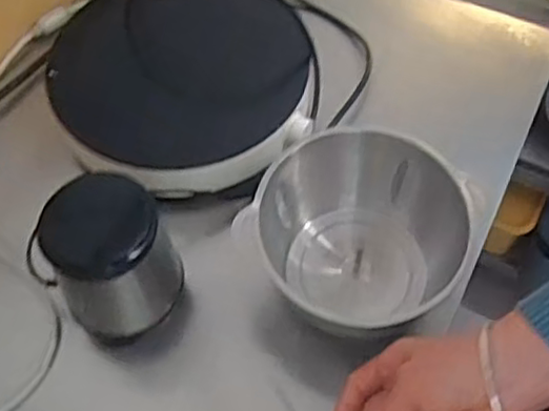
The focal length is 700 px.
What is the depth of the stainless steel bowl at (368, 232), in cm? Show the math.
Edge pixels: (294, 146), (433, 309)
Real size ≈ 19.4 cm
Size in pixels = √((433 - 294)² + (309 - 146)²) = 214 px
Distance = focal length × real size / size in pixels = 700 × 19.4 / 214 = 63.5 cm
